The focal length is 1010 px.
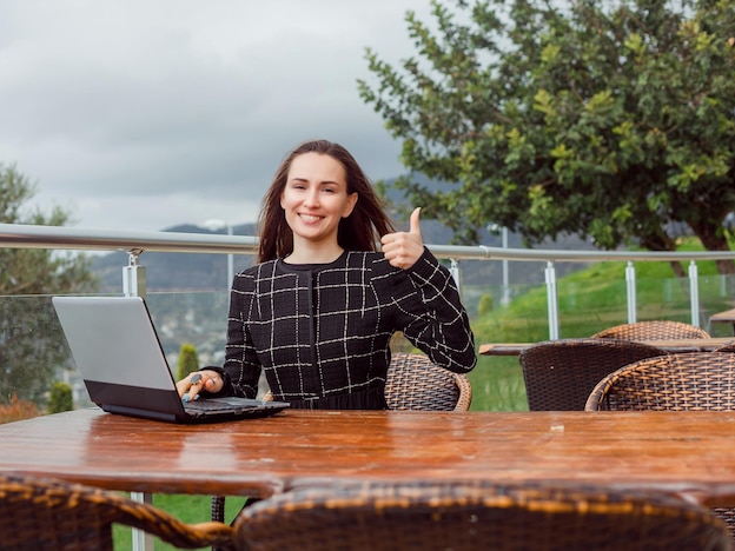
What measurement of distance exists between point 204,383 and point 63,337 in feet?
1.82

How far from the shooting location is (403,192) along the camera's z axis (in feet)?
58.4

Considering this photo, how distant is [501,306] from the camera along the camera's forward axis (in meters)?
5.46

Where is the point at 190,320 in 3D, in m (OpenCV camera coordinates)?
(-0.58, 0.15, 3.28)

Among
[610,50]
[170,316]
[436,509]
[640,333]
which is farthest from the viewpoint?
[610,50]

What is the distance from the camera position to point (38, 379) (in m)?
2.53

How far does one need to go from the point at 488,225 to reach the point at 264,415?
14.7m

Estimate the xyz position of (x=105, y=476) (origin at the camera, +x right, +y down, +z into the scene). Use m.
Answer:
(-0.38, 0.29, 1.46)

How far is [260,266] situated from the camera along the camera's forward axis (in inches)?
103

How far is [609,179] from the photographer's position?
1500 centimetres

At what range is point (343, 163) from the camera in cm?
270

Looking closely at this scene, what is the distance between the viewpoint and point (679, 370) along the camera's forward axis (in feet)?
8.09

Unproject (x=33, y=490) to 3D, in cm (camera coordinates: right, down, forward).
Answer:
(-35, 22, 105)

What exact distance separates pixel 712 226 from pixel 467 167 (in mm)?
4211

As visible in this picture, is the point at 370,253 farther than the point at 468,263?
No

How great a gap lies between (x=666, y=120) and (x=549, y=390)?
11.8 m

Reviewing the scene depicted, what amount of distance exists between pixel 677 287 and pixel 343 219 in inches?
211

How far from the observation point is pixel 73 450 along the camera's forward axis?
1.69 m

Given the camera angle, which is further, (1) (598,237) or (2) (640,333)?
(1) (598,237)

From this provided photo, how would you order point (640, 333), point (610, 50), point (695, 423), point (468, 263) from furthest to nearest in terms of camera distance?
point (610, 50) > point (468, 263) > point (640, 333) > point (695, 423)

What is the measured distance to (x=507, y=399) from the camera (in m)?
5.21

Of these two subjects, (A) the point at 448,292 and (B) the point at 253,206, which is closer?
(A) the point at 448,292

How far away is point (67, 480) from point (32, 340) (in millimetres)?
1060
